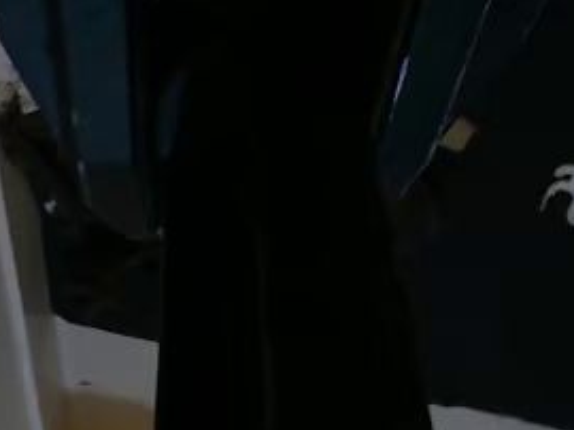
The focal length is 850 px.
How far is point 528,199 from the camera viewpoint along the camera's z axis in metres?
0.937

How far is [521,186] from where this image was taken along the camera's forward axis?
3.047ft

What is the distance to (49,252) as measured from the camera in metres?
1.063

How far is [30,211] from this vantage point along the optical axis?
1010 millimetres

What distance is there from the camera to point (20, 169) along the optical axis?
36.95 inches
